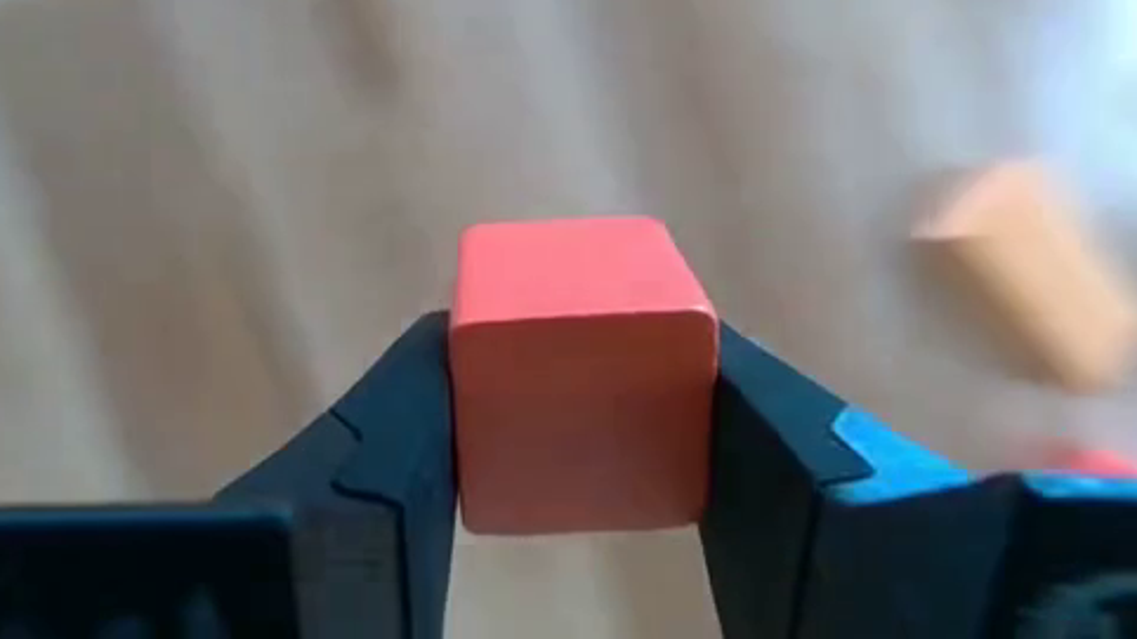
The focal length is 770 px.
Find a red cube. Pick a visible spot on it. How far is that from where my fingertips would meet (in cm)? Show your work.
Where the fingertips would meet: at (566, 347), depth ~ 10.9 cm
Red cube: at (579, 371), depth ~ 8.3 cm
Ahead = object depth - fingertip depth = 8.3 - 10.9 = -2.6 cm
Right of the fingertips ~ -0.1 cm
Down from the fingertips ~ -0.2 cm
Straight-line distance = sqrt(ahead**2 + right**2 + down**2) = sqrt((-2.6)**2 + (-0.1)**2 + (-0.2)**2) = 2.6 cm
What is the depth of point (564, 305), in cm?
8.4
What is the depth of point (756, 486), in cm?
7.4
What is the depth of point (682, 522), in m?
0.089
